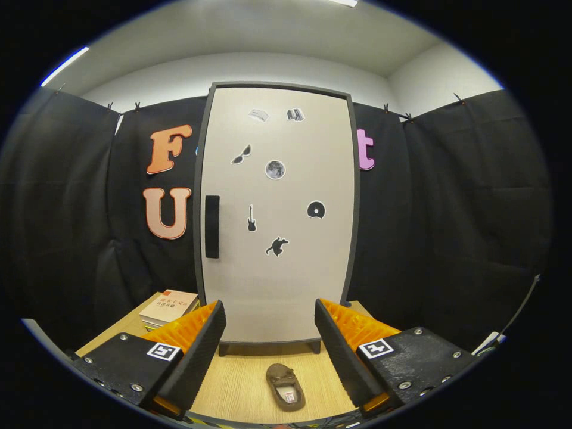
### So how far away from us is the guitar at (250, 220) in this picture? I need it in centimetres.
40.9 centimetres

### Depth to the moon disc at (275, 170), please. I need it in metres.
0.412 metres

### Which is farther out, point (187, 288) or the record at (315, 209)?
point (187, 288)

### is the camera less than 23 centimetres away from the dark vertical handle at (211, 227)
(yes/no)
no

